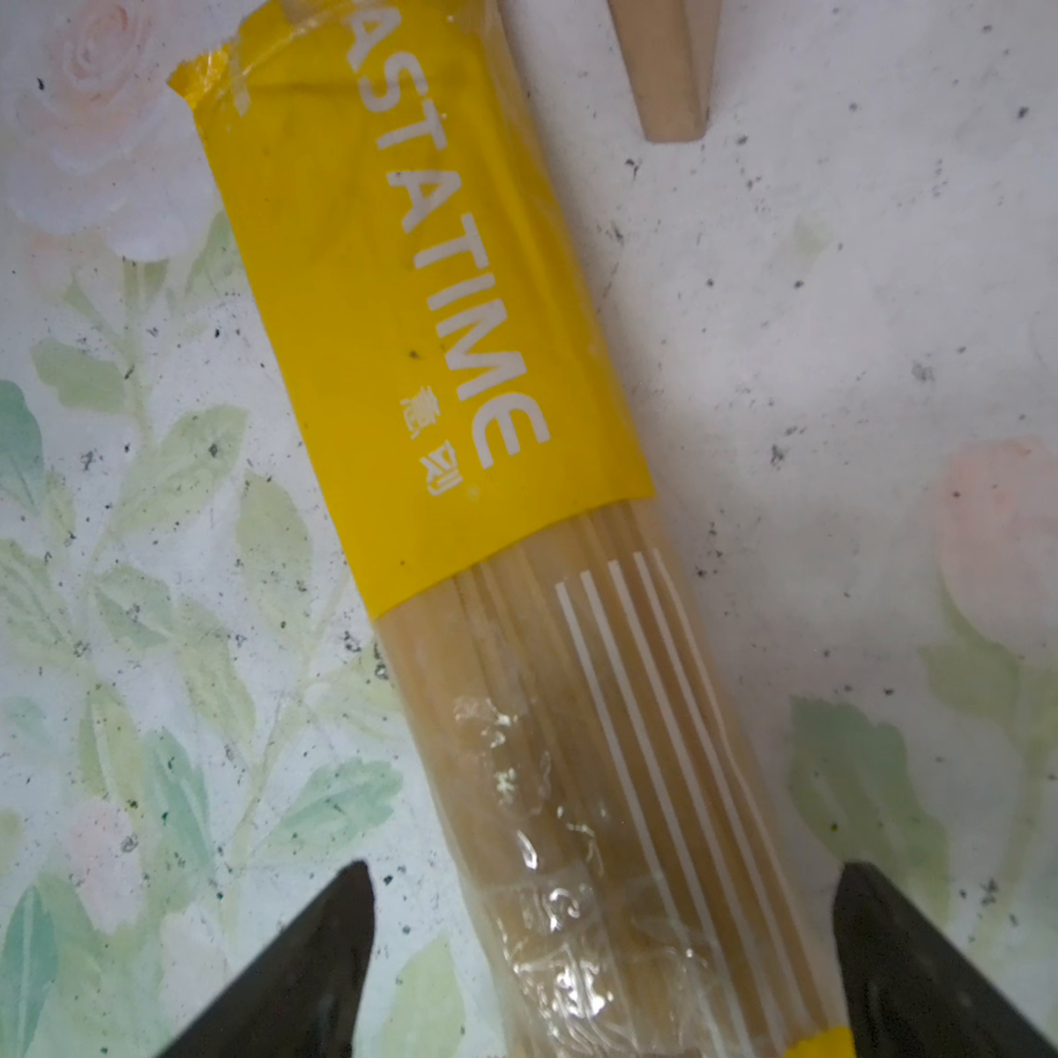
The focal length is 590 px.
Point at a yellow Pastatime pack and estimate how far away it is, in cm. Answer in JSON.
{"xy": [361, 115], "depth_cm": 13.7}
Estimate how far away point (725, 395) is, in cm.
14.3
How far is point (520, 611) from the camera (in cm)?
11.9
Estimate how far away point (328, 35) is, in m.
0.141
